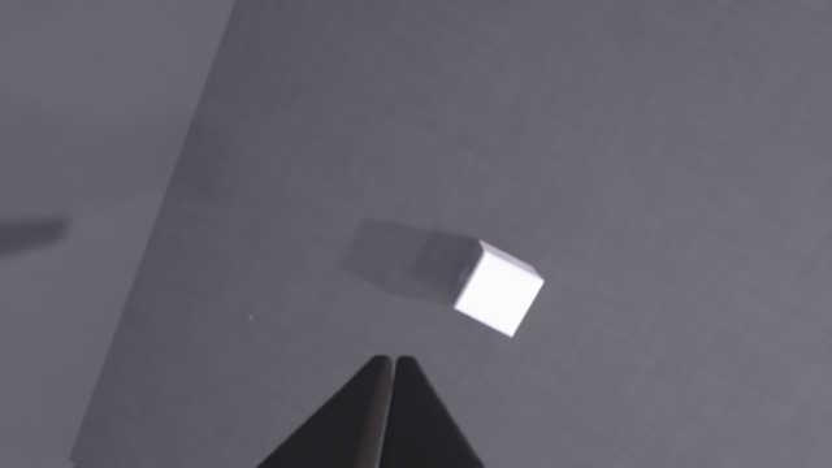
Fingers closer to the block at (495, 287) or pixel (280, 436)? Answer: The block at (495, 287) is closer.
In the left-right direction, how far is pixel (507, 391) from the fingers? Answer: 5.9 centimetres to the right or so.
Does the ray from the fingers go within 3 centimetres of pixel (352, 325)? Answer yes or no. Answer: No.
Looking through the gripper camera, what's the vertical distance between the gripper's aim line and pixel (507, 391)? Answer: About 8.5 centimetres down.
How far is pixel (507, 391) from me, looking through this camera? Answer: 26.5 centimetres or so.
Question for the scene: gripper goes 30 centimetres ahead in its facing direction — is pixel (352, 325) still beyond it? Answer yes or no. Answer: No.
